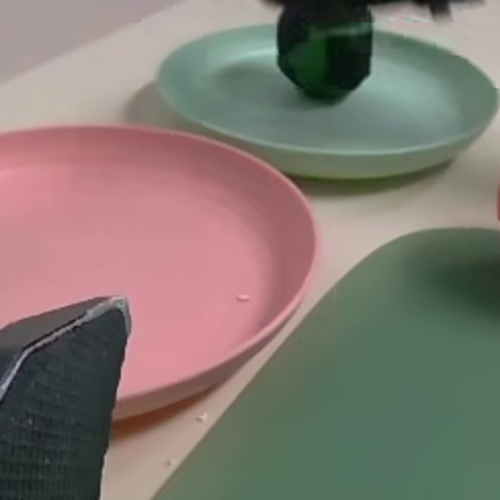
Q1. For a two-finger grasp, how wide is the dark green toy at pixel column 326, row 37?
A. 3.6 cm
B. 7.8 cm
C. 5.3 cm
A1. C

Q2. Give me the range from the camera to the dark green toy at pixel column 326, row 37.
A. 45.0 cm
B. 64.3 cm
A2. A

